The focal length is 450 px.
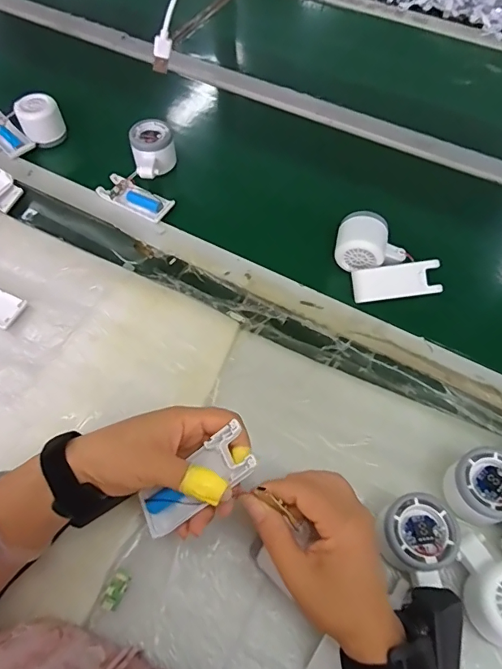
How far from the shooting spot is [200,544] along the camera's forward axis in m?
0.403

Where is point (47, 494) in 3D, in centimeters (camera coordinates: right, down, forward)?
(-15.1, 11.9, 33.4)

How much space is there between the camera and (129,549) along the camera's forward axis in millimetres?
395

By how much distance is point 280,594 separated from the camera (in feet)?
1.257

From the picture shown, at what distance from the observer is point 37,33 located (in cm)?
82.7

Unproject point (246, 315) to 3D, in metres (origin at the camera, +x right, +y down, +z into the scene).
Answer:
(-0.005, -0.023, 0.523)

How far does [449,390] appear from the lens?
0.471 meters

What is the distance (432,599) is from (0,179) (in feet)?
2.175

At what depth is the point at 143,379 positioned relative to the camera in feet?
1.560

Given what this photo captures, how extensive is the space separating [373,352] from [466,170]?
34.8 centimetres

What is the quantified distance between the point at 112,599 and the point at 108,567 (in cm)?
2.6

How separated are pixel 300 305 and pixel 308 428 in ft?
0.493

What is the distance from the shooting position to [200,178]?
2.565 ft

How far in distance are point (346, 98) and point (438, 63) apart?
180mm

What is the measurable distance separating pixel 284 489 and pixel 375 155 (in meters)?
0.569

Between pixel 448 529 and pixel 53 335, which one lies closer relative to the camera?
pixel 448 529

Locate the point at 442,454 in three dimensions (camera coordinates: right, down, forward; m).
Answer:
(0.186, 0.117, 0.437)

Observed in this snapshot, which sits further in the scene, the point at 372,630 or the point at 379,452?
the point at 379,452

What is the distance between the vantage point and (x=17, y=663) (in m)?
0.277

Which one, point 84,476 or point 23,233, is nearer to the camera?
point 84,476

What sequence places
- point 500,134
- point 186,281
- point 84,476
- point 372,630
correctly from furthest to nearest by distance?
point 500,134 > point 186,281 > point 84,476 > point 372,630

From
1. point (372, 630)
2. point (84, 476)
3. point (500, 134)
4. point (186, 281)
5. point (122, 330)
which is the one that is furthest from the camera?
point (500, 134)

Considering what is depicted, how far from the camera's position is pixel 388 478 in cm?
42.5
